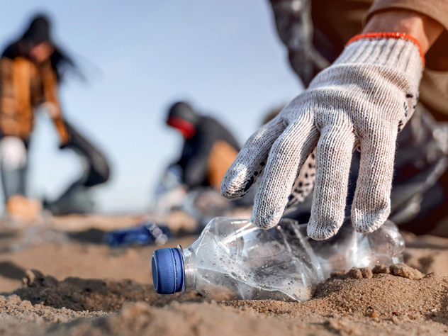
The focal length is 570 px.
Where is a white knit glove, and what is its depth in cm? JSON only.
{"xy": [336, 132], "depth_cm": 38.2}
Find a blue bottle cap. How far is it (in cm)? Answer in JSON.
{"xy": [168, 271], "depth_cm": 37.2}
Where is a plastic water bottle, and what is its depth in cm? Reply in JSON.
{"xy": [269, 259], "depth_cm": 43.8}
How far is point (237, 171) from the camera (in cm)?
39.1
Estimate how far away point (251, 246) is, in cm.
44.6
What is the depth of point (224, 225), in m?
0.45
